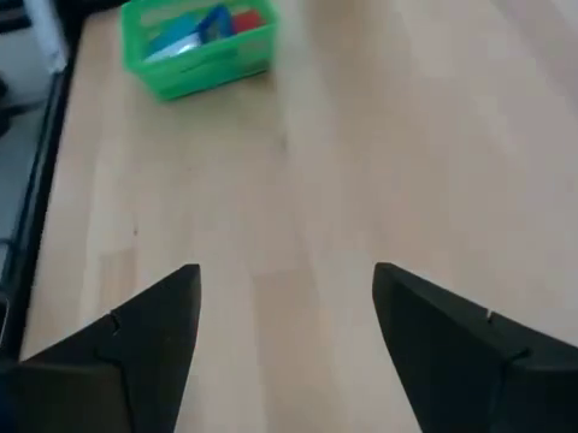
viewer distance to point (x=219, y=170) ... 0.353 m
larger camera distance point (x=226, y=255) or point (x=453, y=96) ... point (x=453, y=96)
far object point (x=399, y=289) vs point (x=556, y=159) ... point (x=556, y=159)
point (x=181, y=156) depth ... 0.365 m
